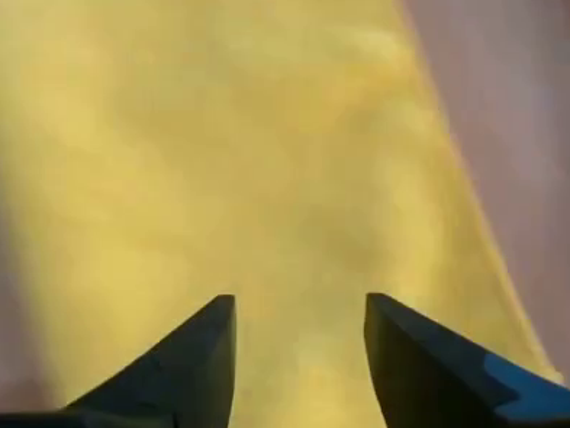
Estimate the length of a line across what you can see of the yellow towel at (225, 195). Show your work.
True size ≈ 16.1 cm
Opposite edges: (17, 258), (445, 129)
Size in pixels = sqrt((445 - 17)^2 + (258 - 129)^2) = 447 px
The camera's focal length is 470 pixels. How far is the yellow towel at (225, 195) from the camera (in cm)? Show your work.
Distance from the camera = focal length * true size / size in pixels = 470 * 16.1 / 447 = 16.9 cm
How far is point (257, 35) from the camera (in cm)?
17.2
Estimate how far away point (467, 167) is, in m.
0.180
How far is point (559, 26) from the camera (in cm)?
18.7
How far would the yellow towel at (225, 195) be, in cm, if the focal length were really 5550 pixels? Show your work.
Distance from the camera = focal length * true size / size in pixels = 5550 * 16.1 / 447 = 199.9 cm
